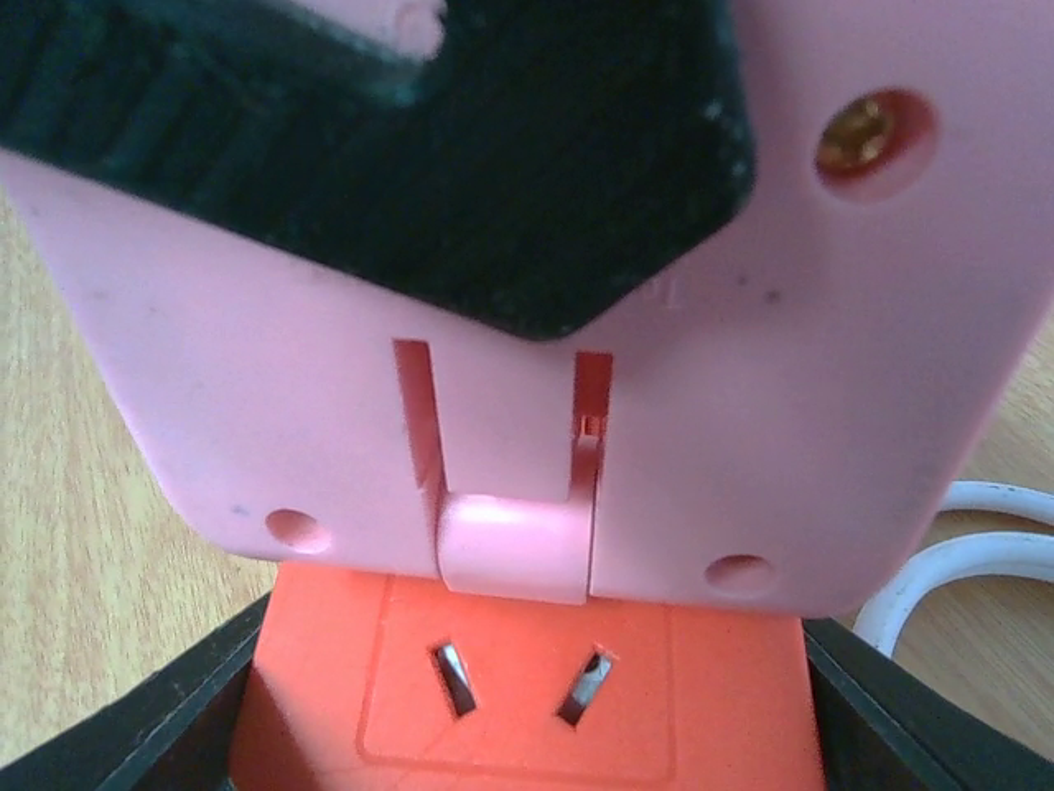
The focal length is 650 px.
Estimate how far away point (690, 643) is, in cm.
6.9
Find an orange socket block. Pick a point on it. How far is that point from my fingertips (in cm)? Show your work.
Where the fingertips would meet: pixel (526, 620), depth: about 9.5 cm
Orange socket block: pixel (700, 704), depth: about 6.6 cm
Forward = object depth - fingertip depth = 6.6 - 9.5 = -2.9 cm
Right of the fingertips: about 1.8 cm
Down from the fingertips: about -0.1 cm
Straight-line distance = sqrt(forward^2 + right^2 + down^2) = sqrt((-2.9)^2 + 1.8^2 + (-0.1)^2) = 3.4 cm
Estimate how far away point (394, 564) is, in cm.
6.2
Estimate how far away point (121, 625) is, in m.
0.17
